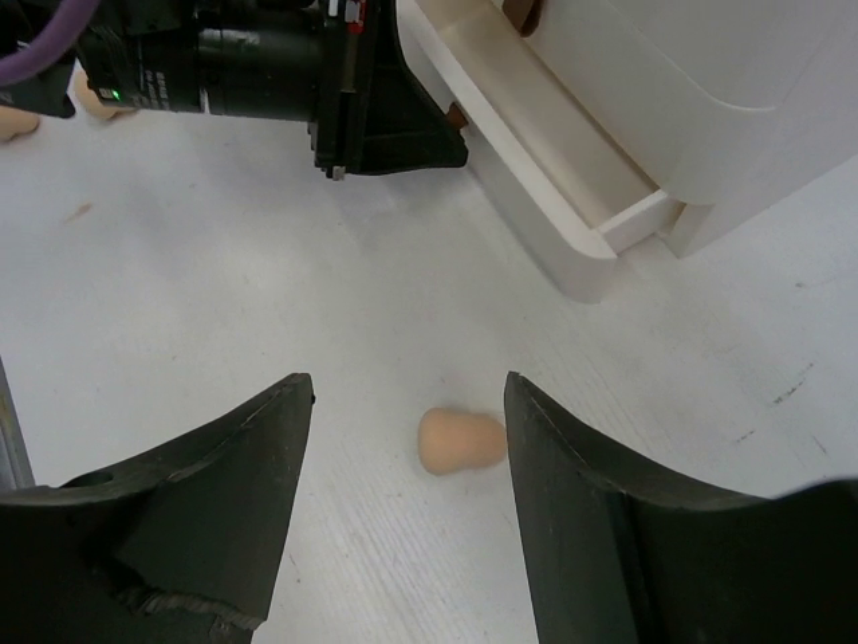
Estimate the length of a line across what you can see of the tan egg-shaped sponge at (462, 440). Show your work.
Physical size ≈ 3.3 cm
Opposite edges: (462, 412), (462, 468)
Apparent size = 468 − 412 = 56 px
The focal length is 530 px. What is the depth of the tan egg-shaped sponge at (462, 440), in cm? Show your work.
Depth = focal length × physical size ÷ apparent size = 530 × 3.3 ÷ 56 = 31.2 cm
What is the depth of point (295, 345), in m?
0.37
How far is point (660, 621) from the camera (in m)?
0.06
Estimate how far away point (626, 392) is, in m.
0.32
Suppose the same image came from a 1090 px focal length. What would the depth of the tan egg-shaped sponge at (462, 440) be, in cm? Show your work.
Depth = focal length × physical size ÷ apparent size = 1090 × 3.3 ÷ 56 = 64.2 cm
